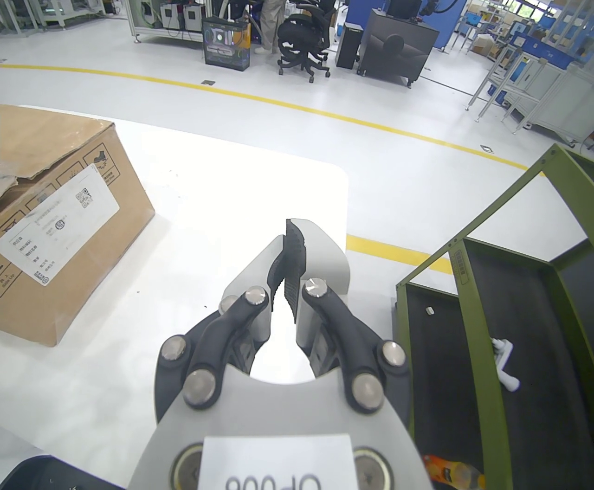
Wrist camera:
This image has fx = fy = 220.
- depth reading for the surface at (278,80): 241.0 cm
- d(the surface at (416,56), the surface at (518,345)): 341.2 cm
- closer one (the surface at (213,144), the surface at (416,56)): the surface at (213,144)
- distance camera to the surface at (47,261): 22.6 cm
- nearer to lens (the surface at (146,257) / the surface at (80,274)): the surface at (80,274)
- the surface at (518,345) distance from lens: 51.2 cm
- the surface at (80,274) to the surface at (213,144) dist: 38.4 cm
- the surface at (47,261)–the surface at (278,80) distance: 281.0 cm
